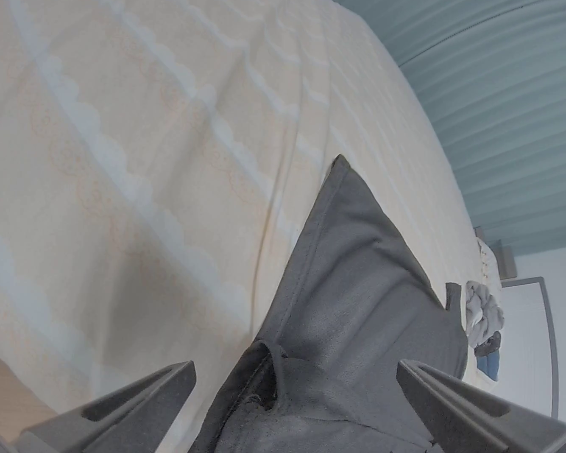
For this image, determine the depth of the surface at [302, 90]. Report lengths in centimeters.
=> ~22.8 cm
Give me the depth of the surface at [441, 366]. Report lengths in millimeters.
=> ~284 mm
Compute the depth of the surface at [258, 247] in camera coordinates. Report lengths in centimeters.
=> ~14.7 cm
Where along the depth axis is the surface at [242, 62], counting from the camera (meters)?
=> ~0.184 m
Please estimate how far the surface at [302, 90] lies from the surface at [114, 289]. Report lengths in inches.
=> ~9.8 in
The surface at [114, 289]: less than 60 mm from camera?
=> nope
